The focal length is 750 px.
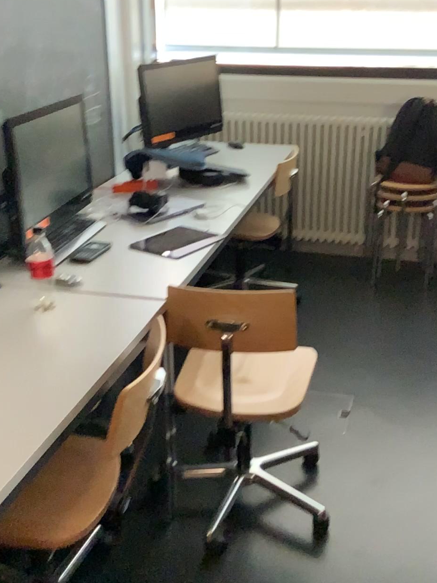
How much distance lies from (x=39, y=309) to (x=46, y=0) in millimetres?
1306

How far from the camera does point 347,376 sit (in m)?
3.17

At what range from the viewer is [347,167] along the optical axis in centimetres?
432

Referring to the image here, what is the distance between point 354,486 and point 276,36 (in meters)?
2.89

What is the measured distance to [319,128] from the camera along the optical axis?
14.1 feet

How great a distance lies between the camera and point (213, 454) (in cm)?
264

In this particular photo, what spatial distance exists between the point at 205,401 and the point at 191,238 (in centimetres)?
61

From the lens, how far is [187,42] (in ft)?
14.5

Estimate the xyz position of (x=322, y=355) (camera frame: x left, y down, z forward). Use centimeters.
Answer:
(-47, 29, 338)

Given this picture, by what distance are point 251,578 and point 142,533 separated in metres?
0.38

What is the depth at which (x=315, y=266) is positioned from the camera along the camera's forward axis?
4407 mm

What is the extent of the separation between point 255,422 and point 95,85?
5.42 ft

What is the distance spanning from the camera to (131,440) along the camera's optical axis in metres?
2.47

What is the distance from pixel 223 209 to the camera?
288cm

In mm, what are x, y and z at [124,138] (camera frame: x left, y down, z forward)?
(440, -711, 3501)

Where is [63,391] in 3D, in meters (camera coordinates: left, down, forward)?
(0.33, 0.21, 1.64)

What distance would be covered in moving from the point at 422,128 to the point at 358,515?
231 cm

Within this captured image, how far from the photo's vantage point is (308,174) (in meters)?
4.40

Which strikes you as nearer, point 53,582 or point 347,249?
point 53,582
